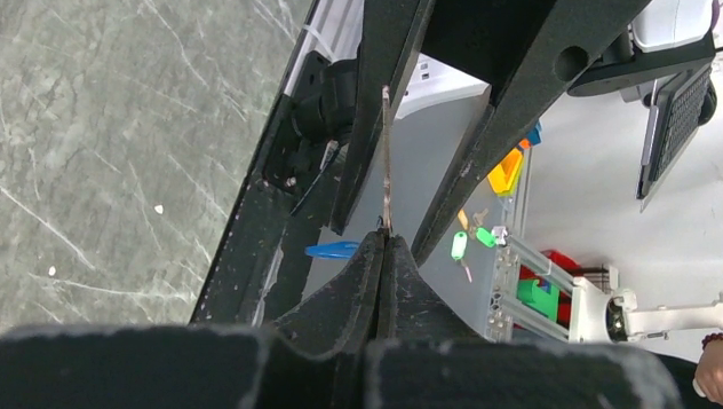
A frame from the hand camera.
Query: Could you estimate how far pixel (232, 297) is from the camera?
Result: It's 56.6 centimetres away.
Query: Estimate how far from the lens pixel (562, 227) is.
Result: Depth: 195.1 centimetres.
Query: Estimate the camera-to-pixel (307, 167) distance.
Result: It's 64.3 centimetres away.
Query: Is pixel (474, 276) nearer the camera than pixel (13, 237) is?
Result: no
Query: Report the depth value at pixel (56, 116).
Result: The depth is 47.7 centimetres.
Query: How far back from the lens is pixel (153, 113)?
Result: Depth: 53.5 centimetres.
